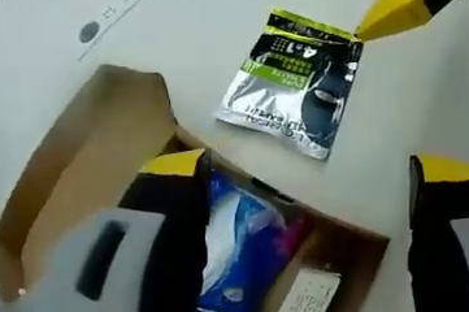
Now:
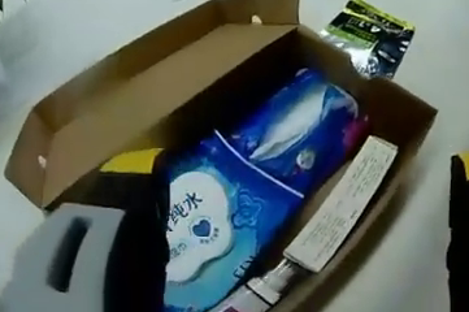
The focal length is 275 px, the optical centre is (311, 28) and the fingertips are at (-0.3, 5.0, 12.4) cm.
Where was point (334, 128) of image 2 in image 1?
[260, 248]
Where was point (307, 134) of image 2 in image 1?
[226, 272]
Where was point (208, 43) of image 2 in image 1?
[110, 128]
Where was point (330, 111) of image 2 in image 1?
[247, 237]
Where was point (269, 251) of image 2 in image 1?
out of view
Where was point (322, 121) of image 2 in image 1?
[240, 253]
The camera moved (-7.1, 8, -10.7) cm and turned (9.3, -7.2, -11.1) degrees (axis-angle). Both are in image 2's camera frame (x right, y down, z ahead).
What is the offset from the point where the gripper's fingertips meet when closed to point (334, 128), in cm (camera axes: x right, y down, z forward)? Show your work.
Match in image 1: (260, 248)
Lens distortion: too large to triangulate
Depth: about 22.5 cm
Right of the camera: about 2.0 cm
Down from the camera: about 8.6 cm
Offset = (right, down, depth) - fingertips = (2.0, 8.6, 22.5) - (-0.3, 5.0, 12.4) = (2.3, 3.6, 10.1) cm
Between the fingers? no
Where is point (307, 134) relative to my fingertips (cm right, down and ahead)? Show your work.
Match in image 1: (226, 272)
Lens distortion: too large to triangulate
Depth: about 21.1 cm
Right of the camera: about -0.3 cm
Down from the camera: about 8.6 cm
Offset = (right, down, depth) - fingertips = (-0.3, 8.6, 21.1) - (-0.3, 5.0, 12.4) = (0.0, 3.6, 8.7) cm
Between the fingers? no
